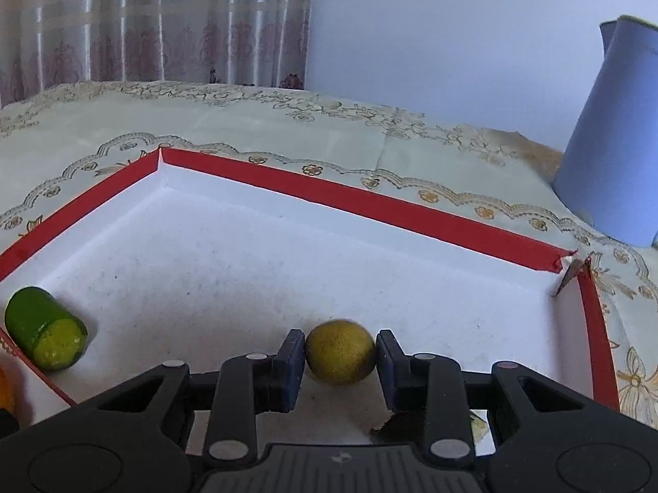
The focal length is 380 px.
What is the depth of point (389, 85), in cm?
107.8
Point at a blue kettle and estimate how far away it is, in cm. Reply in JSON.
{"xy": [634, 146], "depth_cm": 27.9}
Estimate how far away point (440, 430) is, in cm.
6.3
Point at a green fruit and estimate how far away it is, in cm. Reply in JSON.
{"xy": [342, 355], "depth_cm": 13.0}
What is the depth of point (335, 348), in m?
0.131
